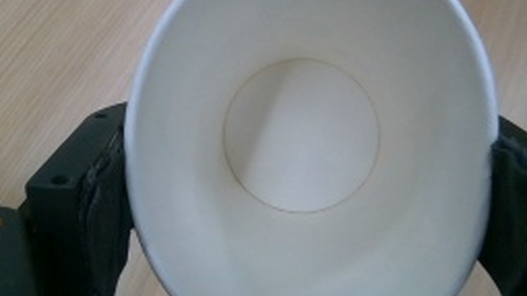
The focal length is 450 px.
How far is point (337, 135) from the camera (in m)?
0.124
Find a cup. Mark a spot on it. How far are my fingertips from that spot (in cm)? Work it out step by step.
Where the fingertips would meet: at (283, 134), depth ≈ 11.2 cm
Cup: at (302, 127), depth ≈ 12.6 cm
Ahead = object depth - fingertip depth = 12.6 - 11.2 = 1.4 cm
Right of the fingertips ≈ 0.7 cm
Down from the fingertips ≈ -0.2 cm
Straight-line distance = √(ahead² + right² + down²) = √(1.4² + 0.7² + (-0.2)²) = 1.6 cm
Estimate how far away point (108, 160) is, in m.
0.080
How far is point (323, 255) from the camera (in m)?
0.100
